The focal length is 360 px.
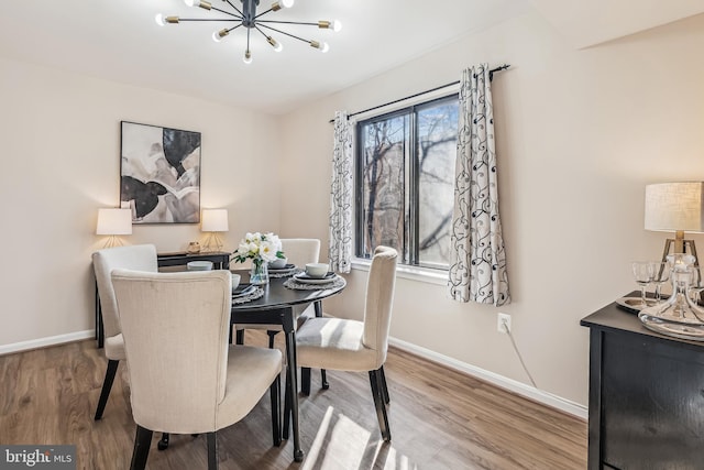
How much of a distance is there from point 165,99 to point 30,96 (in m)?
1.08

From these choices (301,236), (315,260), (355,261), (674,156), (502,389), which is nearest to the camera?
(674,156)

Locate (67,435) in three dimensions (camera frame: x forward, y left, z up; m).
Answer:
(1.87, 1.47, -1.04)

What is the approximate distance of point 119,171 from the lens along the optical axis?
3539 mm

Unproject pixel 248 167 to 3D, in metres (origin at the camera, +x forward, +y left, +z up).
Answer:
(4.42, 1.27, 0.82)

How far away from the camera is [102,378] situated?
2.59 m

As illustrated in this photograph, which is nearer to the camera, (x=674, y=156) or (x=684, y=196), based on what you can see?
(x=684, y=196)

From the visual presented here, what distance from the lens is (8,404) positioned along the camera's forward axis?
2.18 metres

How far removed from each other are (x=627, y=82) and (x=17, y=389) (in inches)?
162

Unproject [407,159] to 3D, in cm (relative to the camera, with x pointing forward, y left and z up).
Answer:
(313, -48, 66)

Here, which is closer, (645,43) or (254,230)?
(645,43)

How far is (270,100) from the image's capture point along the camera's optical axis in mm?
4051

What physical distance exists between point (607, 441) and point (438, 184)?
6.53 feet

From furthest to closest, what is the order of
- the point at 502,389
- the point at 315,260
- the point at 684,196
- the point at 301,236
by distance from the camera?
the point at 301,236
the point at 315,260
the point at 502,389
the point at 684,196

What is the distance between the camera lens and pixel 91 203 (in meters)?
3.41

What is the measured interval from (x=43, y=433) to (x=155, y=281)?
1446 millimetres

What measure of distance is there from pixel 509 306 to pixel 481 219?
61cm

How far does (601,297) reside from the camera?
79.0 inches

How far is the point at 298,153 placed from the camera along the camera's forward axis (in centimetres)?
434

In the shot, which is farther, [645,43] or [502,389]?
[502,389]

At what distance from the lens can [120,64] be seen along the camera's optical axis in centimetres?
308

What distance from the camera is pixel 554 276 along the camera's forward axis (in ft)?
7.14

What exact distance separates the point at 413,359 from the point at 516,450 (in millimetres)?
1171
